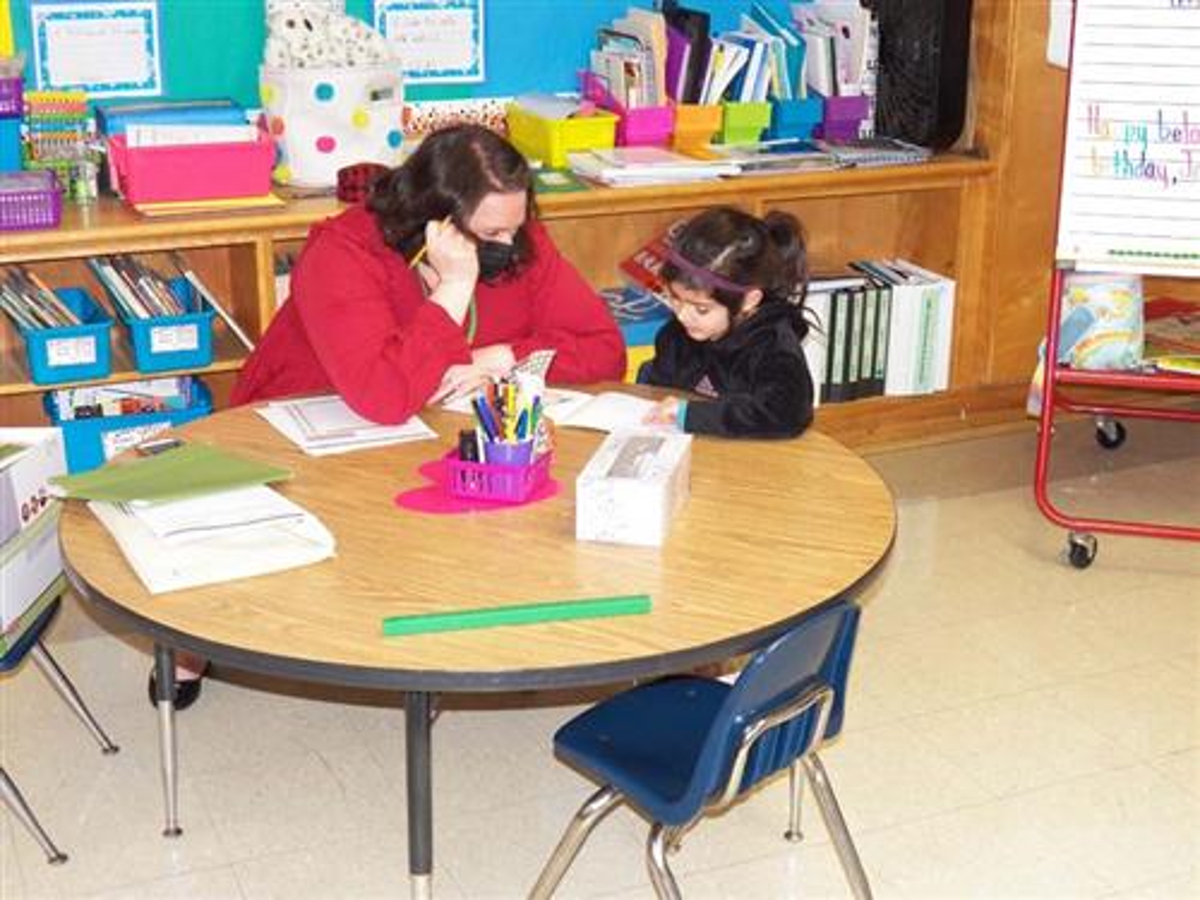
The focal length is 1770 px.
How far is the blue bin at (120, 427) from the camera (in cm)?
400.4
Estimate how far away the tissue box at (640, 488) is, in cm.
239.6
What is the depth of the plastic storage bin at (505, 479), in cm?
253.7
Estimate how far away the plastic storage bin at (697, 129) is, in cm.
444.5
